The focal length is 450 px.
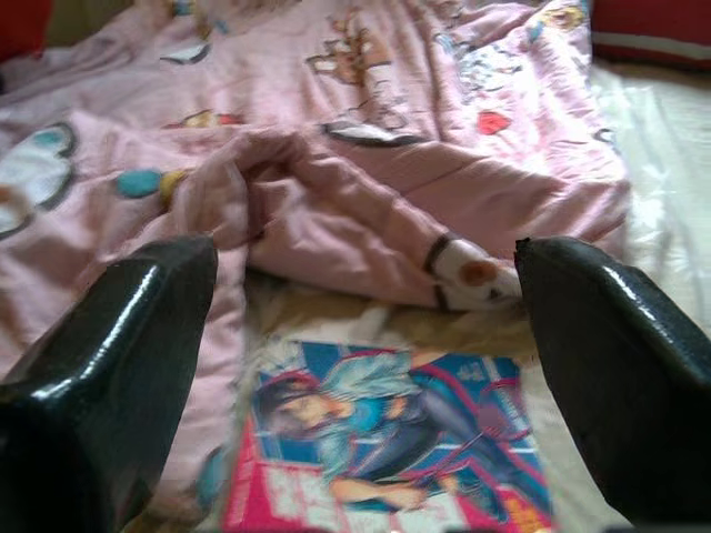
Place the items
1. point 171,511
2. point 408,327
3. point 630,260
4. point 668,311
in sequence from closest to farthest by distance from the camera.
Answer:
point 668,311, point 171,511, point 408,327, point 630,260

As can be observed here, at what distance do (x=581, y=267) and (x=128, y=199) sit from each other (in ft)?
1.23

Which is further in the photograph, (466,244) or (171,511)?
(466,244)

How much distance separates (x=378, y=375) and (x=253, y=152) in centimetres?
21.7

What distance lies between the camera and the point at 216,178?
371mm

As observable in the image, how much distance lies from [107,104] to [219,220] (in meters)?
0.32

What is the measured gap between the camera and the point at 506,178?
423mm

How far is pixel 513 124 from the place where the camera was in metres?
0.64

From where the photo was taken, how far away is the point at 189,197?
373mm

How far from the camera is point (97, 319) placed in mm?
61

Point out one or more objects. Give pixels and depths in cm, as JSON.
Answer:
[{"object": "book", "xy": [389, 439], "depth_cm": 30.2}]

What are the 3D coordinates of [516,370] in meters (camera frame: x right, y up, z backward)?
(0.125, -0.083, -0.345)

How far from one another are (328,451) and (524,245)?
9.36 inches

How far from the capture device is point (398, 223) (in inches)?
15.38

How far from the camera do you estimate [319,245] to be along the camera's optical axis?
0.39m

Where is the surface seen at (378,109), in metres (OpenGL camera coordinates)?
(0.031, 0.209, -0.600)

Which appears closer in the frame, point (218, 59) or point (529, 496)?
point (529, 496)

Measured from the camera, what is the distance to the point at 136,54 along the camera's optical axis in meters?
0.70
